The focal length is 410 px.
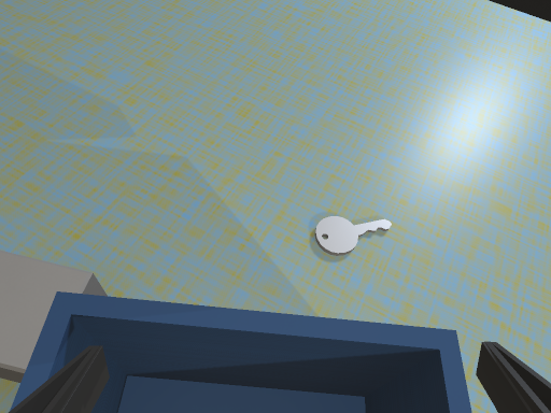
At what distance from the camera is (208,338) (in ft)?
0.44

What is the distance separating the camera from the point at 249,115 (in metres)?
0.31

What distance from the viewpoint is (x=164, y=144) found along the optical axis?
28.2cm

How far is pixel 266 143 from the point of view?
0.29 meters

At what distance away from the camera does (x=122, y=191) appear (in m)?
0.26

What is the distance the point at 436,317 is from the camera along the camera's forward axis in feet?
0.75

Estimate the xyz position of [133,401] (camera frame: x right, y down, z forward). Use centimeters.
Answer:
(-6.6, 9.1, 18.8)

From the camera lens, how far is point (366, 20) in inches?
15.62

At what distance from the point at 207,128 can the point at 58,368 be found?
204 millimetres

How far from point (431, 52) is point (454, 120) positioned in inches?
3.58

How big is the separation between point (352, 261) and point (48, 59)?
28.0 centimetres

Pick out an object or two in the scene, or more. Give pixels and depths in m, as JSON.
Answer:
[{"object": "key", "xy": [344, 233], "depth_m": 0.251}, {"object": "block", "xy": [31, 304], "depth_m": 0.168}]

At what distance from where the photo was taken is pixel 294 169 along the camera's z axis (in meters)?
0.28

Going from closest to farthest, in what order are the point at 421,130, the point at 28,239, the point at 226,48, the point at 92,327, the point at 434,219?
the point at 92,327, the point at 28,239, the point at 434,219, the point at 421,130, the point at 226,48

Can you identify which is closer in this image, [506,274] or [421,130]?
[506,274]

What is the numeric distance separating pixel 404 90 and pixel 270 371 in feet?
0.87

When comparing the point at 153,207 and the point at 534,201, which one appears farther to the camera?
the point at 534,201

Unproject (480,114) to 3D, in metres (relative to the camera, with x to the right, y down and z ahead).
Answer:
(0.169, -0.076, 0.334)
